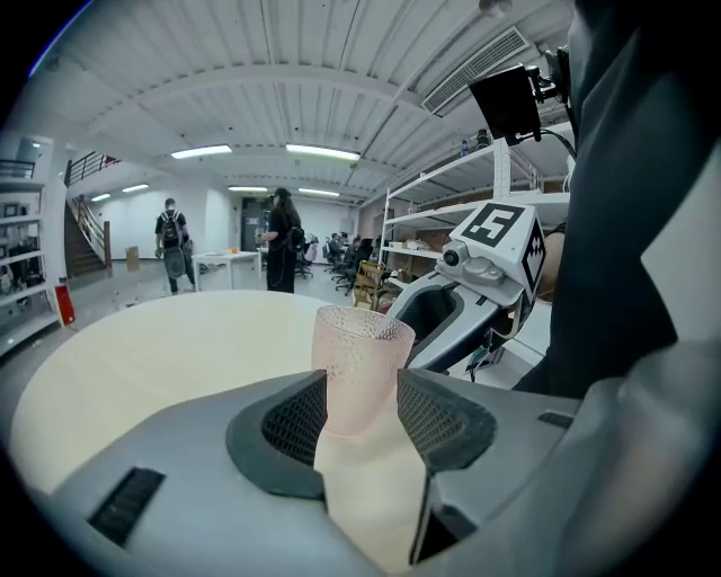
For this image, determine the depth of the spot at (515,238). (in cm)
Close to 11.4 cm.
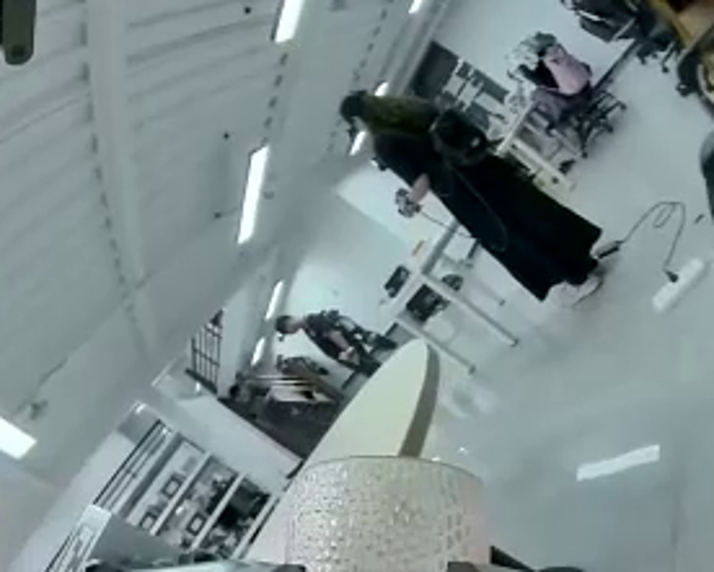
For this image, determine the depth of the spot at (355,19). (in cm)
Close to 430.5 cm.
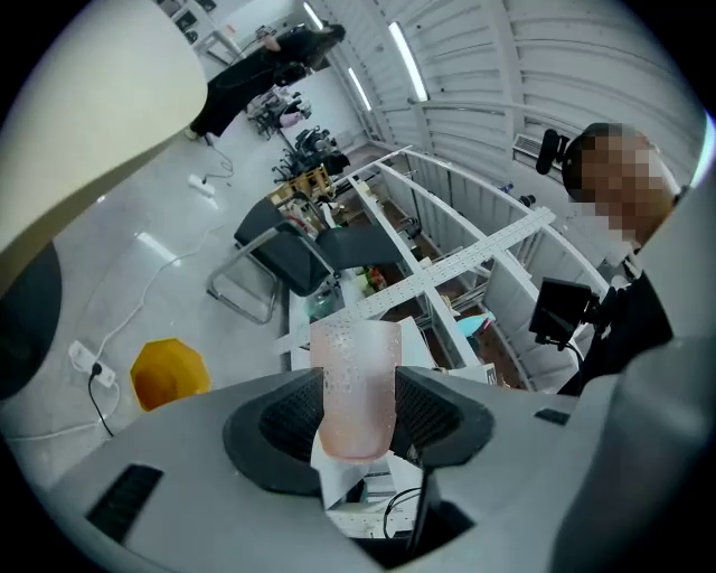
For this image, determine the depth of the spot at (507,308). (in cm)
Close to 84.9 cm.
